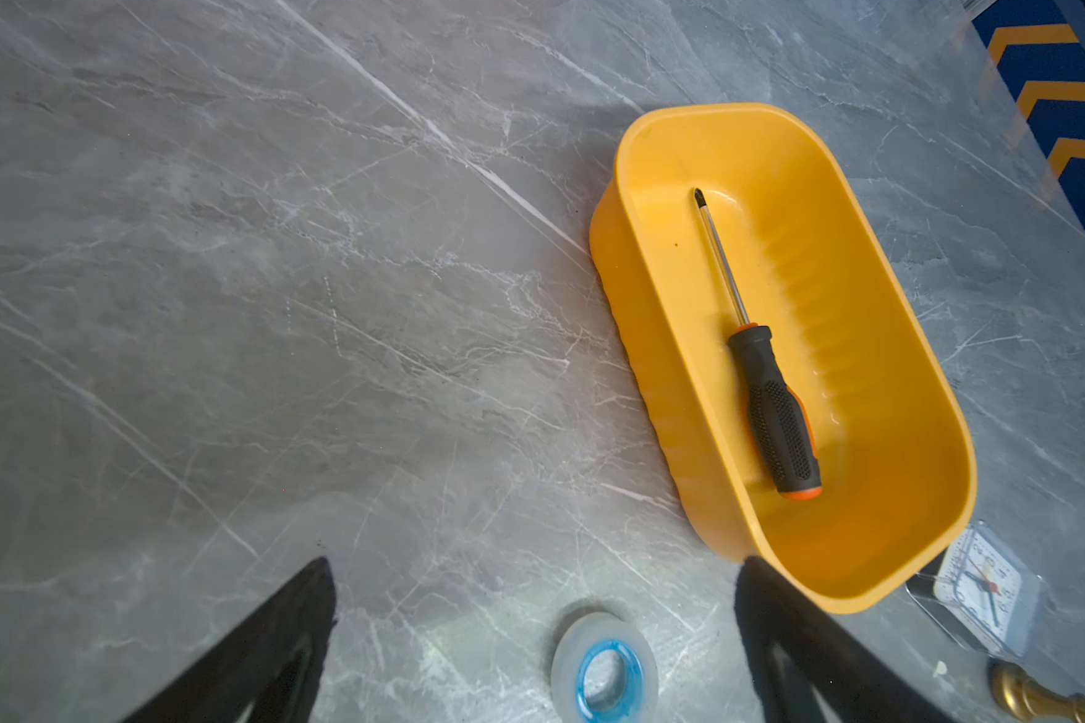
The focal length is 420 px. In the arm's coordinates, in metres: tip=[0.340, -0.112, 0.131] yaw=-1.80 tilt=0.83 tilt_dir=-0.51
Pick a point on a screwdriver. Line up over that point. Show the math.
Screwdriver: pixel (770, 405)
Where the gripper would land: (469, 538)
Gap right in the picture ≈ 0.181 m
Gap up in the picture ≈ 0.067 m
Picture right, in the arm's axes = (cos(yaw), sin(yaw)) = (cos(-1.80), sin(-1.80)) = (-0.227, -0.974)
Picture up, in the arm's axes = (-sin(yaw), cos(yaw)) = (0.974, -0.227)
Move = gap right · picture right + gap up · picture up = 0.181 · (-0.227, -0.974) + 0.067 · (0.974, -0.227) = (0.024, -0.192) m
New position = tip + move = (0.340, -0.112) + (0.024, -0.192) = (0.364, -0.304) m
Length of the move = √(0.024² + (-0.192)²) = 0.193 m
Already lined up (within 0.02 m)? 0.193 ≥ 0.02, so no
